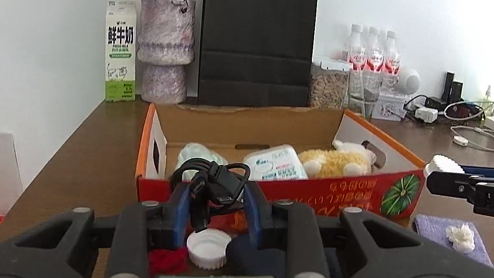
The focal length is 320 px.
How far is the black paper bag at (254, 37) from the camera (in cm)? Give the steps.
True span ≈ 25.8 cm
Edges: (199, 33), (313, 42)
Apparent span = √((313 − 199)² + (42 − 33)²) = 114 px
Distance = focal length × true span / apparent span = 320 × 25.8 / 114 = 72.4 cm
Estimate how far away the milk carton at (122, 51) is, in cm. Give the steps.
True span ≈ 7.1 cm
Edges: (104, 51), (135, 51)
Apparent span = 135 − 104 = 31 px
Distance = focal length × true span / apparent span = 320 × 7.1 / 31 = 73.3 cm
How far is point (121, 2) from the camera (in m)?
0.690
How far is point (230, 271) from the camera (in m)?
0.254
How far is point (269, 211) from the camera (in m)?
0.105
